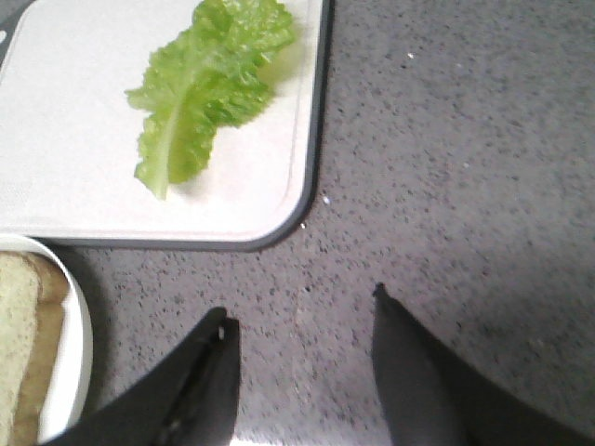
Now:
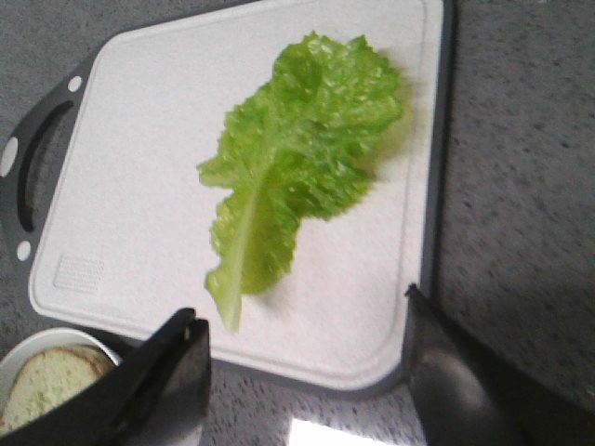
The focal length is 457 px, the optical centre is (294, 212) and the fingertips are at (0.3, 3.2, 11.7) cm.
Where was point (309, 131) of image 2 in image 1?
[224, 54]
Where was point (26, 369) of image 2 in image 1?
out of view
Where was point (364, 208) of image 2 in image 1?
[266, 116]
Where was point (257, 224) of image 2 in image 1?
[180, 131]
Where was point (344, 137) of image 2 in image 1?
[251, 54]
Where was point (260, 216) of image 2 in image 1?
[182, 125]
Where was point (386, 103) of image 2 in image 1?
[282, 34]
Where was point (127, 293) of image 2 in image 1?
[57, 203]
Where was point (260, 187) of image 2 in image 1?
[182, 100]
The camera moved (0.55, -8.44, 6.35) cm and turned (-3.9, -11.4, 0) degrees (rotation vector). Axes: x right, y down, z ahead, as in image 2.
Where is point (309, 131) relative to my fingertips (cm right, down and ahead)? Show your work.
Same point in image 1: (224, 54)
Lens distortion: small
Corrected for the turn = (224, 54) rotated by (3.9, 11.4, 0) degrees = (315, 20)
Parallax in y = 20 - 131 = -111 px
Pixels from centre = 20 - 212 = -192 px
Depth = (focal length × move down - pixels from centre × move ahead) / parallax = (457 × (-8.44) - (-192) × 6.35) / (-111) = (-3857.08 - (-1219.2)) / (-111) = -2637.88 / (-111) = 23.8 cm
Right of the camera = (x - centre x) × depth / focal length = (309 - 294) × 23.8 / 457 = 0.8 cm
Down from the camera = (y - centre y) × depth / focal length = (131 - 212) × 23.8 / 457 = -4.2 cm
Offset = (right, down, depth) - fingertips = (0.8, -4.2, 23.8) - (0.3, 3.2, 11.7) = (0.5, -7.4, 12.1) cm
Between the fingers? no
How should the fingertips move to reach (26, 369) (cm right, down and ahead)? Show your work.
Same point in image 1: out of view, so can't triangulate
Depth by eye ≈ 29.8 cm
Right of the camera ≈ -17.3 cm
Down from the camera ≈ 10.1 cm
Offset = (right, down, depth) - fingertips = (-17.3, 10.1, 29.8) - (0.3, 3.2, 11.7) = (-17.6, 6.9, 18.1) cm
Between the fingers? no
